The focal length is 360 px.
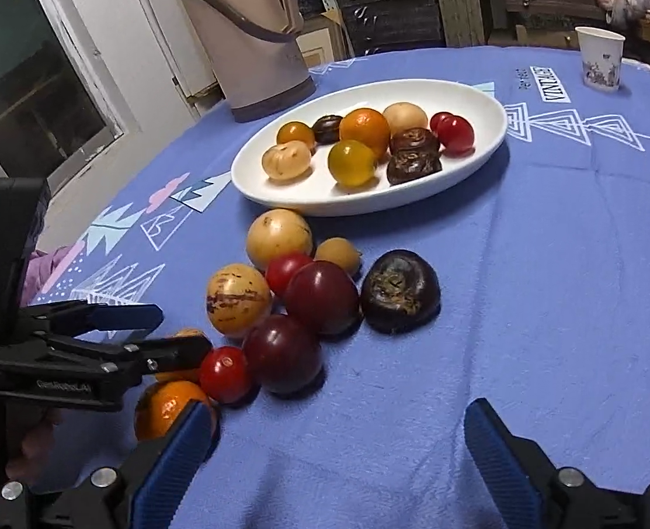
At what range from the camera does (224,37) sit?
0.473 m

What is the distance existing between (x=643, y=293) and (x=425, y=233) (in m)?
0.148

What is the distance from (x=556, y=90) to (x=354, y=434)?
1.531 feet

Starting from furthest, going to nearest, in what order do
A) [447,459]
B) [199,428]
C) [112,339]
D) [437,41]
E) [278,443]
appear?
1. [437,41]
2. [112,339]
3. [278,443]
4. [447,459]
5. [199,428]

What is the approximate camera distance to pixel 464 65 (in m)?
0.490

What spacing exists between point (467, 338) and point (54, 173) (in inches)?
60.71

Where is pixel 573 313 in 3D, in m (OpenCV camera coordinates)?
(0.130, 0.022, 0.155)

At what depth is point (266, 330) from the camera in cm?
16.9

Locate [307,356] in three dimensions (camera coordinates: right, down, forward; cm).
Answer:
(-0.8, 4.3, 16.5)

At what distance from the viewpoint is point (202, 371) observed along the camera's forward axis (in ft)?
0.581

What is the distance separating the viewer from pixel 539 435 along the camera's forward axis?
120mm

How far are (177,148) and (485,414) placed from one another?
0.656 m

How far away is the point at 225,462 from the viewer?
15.9 cm

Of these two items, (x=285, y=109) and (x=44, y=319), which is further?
(x=285, y=109)

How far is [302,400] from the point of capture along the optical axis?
0.174 meters

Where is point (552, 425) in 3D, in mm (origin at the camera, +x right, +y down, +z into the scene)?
(99, 67, 121)

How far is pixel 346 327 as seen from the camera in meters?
0.189

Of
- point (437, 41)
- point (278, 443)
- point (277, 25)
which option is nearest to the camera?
point (278, 443)

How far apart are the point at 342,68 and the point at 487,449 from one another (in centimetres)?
69.3

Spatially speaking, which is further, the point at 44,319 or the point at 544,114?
the point at 544,114

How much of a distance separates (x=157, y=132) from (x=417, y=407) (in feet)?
5.347

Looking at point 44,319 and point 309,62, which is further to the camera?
point 309,62

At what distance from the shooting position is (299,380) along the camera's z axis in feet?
0.537
